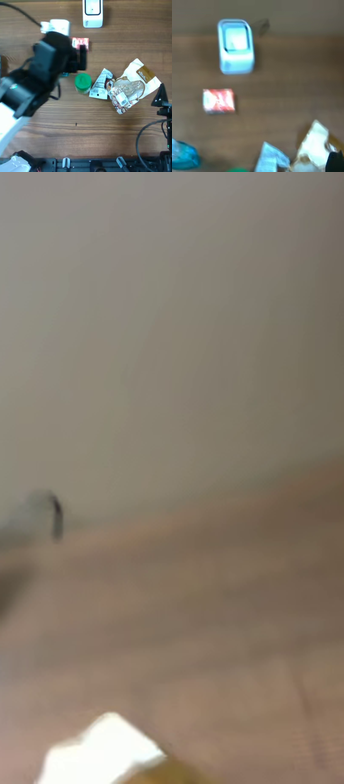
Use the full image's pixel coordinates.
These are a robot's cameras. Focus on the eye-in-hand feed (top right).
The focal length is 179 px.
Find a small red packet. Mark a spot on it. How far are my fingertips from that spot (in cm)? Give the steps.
Where the fingertips would meet: pixel (236, 162), depth ≈ 9.5 cm
Small red packet: pixel (219, 101), depth ≈ 44.3 cm
Ahead = object depth − fingertip depth = 44.3 − 9.5 = 34.8 cm
Right of the fingertips ≈ -4.5 cm
Down from the fingertips ≈ -2.7 cm
Distance = √(ahead² + right² + down²) = √(34.8² + (-4.5)² + (-2.7)²) = 35.2 cm
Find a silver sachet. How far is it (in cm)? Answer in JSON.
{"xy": [273, 167], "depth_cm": 38.5}
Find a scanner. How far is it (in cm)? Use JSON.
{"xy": [235, 45], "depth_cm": 47.6}
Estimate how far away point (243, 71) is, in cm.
51.3
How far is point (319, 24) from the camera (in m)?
0.609
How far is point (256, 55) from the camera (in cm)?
56.7
